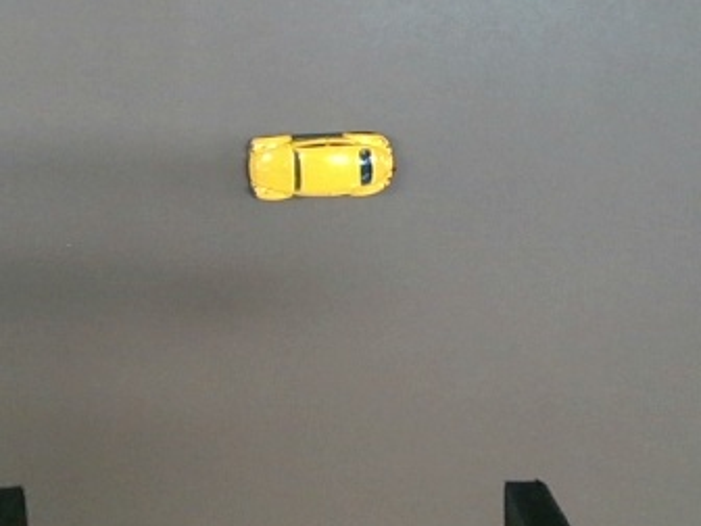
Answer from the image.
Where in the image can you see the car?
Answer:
[318, 163]
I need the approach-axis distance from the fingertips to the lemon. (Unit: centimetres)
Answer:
no lemon visible
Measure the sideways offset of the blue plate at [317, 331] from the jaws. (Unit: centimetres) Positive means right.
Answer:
can't see any blue plate
